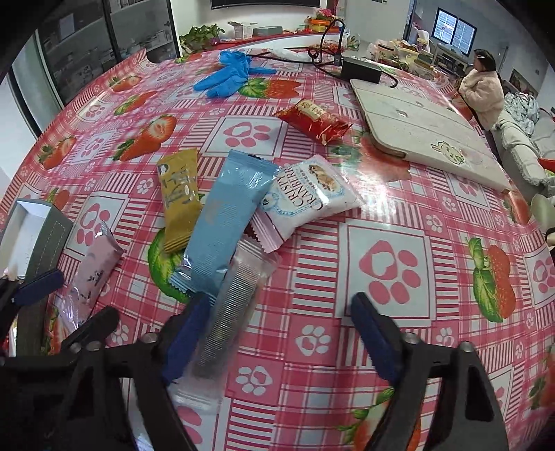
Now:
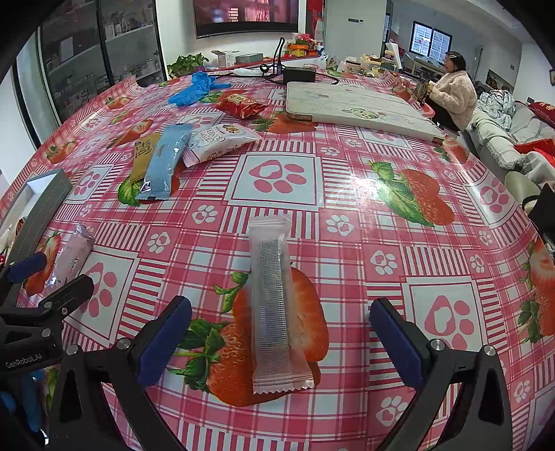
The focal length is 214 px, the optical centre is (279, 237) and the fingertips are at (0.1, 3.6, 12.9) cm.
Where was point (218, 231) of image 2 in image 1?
[334, 366]
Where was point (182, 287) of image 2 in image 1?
[300, 431]
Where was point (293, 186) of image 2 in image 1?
[409, 291]
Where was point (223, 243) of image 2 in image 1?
[342, 380]
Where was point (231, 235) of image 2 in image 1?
[351, 369]
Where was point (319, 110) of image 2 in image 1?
[410, 143]
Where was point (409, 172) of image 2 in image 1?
[492, 250]
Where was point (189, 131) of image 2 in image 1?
[260, 175]
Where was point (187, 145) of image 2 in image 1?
[260, 204]
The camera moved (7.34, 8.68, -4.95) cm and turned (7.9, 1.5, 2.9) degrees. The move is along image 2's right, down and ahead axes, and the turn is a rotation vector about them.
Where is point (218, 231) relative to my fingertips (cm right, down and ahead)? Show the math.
Match in image 1: (334, 366)
Lens distortion: too large to triangulate
Estimated depth: about 14.0 cm
Right of the camera = (x - centre x) * depth / focal length = (218 - 279) * 14.0 / 214 = -4.0 cm
Down from the camera = (y - centre y) * depth / focal length = (231 - 237) * 14.0 / 214 = -0.4 cm
From the fingertips = (right, down, depth) - fingertips = (-4.0, -0.4, 14.0) - (0.1, 3.6, 12.9) = (-4.1, -4.0, 1.1) cm
Between the fingers? no
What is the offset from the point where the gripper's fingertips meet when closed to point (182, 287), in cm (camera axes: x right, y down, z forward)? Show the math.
Match in image 1: (300, 431)
Lens distortion: too large to triangulate
Estimated depth: about 11.6 cm
Right of the camera: about -5.7 cm
Down from the camera: about 3.0 cm
From the fingertips = (right, down, depth) - fingertips = (-5.7, 3.0, 11.6) - (0.1, 3.6, 12.9) = (-5.8, -0.6, -1.3) cm
Between the fingers? no
